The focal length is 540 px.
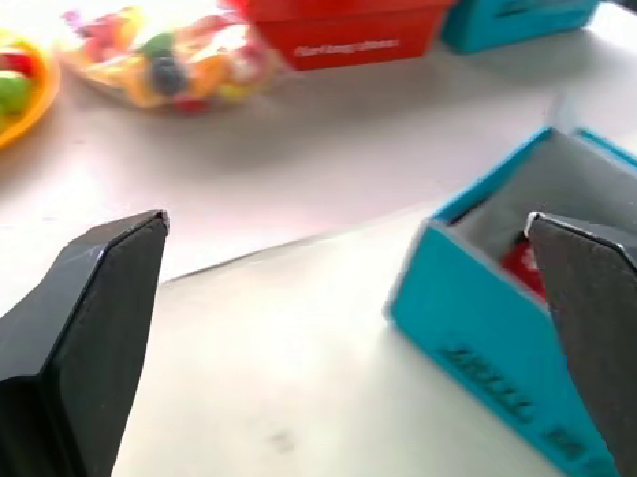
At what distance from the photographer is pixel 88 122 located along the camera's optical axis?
1.212 ft

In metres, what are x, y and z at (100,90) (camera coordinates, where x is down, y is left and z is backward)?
(-0.109, 0.162, -0.389)

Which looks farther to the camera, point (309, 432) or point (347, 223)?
point (347, 223)

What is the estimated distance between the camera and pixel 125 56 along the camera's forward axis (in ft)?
1.206

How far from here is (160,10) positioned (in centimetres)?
40.3

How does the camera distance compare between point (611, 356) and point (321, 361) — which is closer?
point (611, 356)

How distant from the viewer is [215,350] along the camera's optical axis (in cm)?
26.0

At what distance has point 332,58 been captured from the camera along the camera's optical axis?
17.78 inches

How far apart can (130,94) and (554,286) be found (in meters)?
0.340

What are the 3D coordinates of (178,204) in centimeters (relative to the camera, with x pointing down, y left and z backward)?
(-2.1, 8.5, -32.4)

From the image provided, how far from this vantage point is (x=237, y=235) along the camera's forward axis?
310mm

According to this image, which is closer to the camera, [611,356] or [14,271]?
[611,356]

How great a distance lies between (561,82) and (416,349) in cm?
33.4

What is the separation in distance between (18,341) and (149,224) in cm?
3.3

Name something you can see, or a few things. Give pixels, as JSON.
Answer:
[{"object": "box", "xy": [483, 325]}]

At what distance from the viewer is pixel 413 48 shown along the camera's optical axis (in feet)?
1.566

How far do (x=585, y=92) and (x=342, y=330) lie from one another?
1.187 ft

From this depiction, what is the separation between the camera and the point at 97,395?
70 mm
